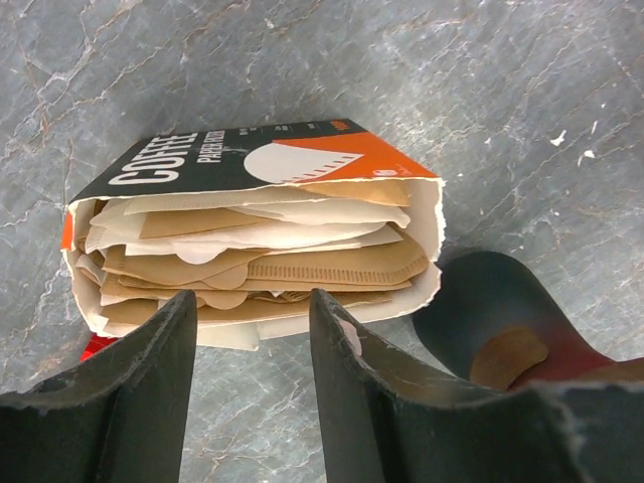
1. Left of the end effector or right of it, where's the filter located at (278,163)?
right
2. Looking at this photo, what's the depth of the filter located at (278,163) (centimeters)? Digits only.
17.8
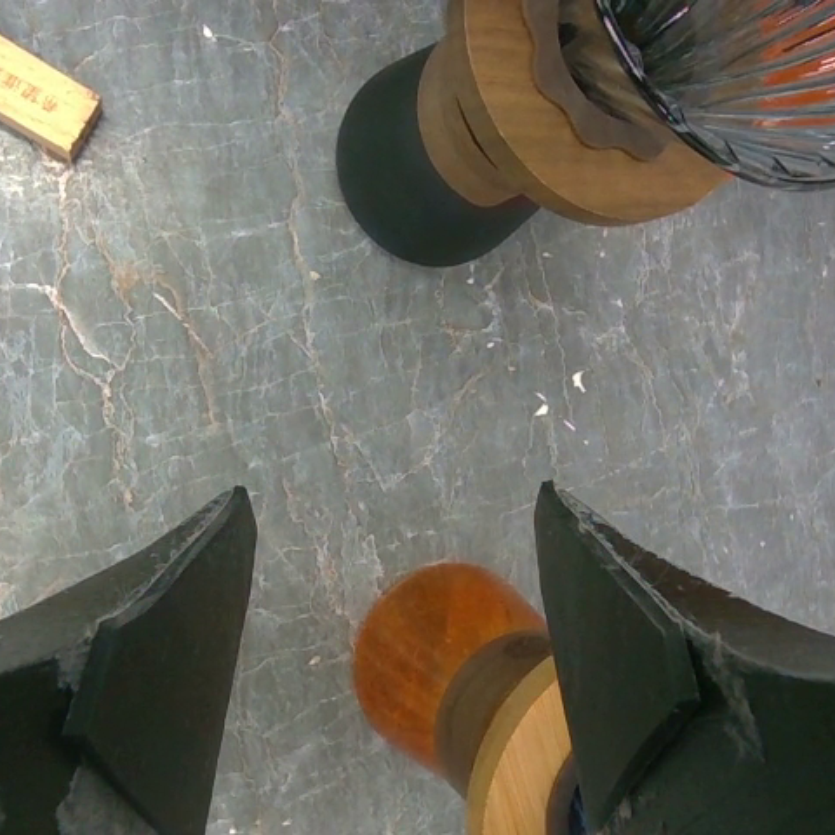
3. Left of the end effector or right of it, where's the amber stand located at (453,665)?
right
4. Looking at this photo, what's the depth of the amber stand located at (453,665) (centimeters)? Digits only.
27.8
